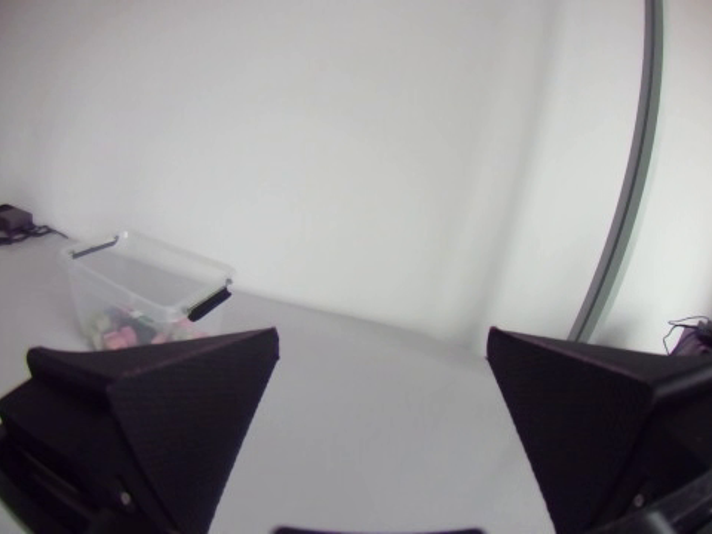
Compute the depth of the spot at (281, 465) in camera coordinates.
Roughly 38.9 centimeters
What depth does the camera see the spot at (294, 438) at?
Roughly 44.2 centimeters
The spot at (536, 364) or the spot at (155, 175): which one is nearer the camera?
The spot at (536, 364)
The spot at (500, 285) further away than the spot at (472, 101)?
Yes
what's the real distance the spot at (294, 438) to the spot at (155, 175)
Roughly 72.4 centimeters
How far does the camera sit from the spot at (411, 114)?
Roughly 70.4 centimeters
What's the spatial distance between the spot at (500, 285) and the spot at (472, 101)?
Roughly 47.7 centimeters
